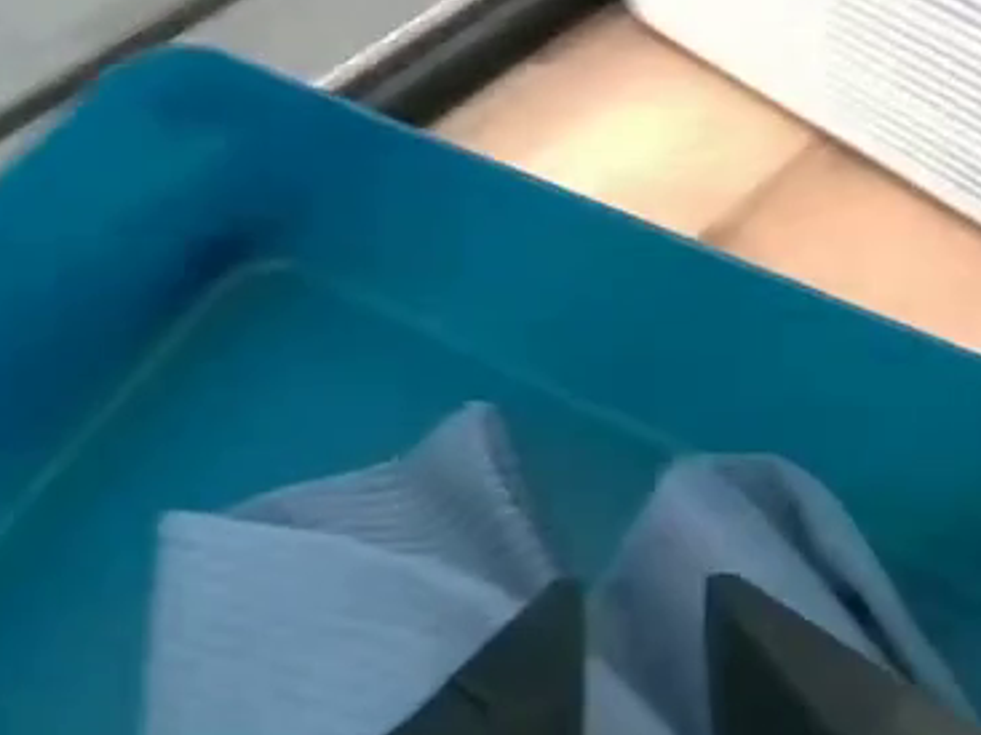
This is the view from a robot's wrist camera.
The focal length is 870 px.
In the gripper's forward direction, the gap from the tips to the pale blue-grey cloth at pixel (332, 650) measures 6.3 centimetres.
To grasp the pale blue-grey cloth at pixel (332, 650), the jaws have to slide left.
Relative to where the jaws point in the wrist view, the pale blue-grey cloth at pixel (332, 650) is 4.4 centimetres down.
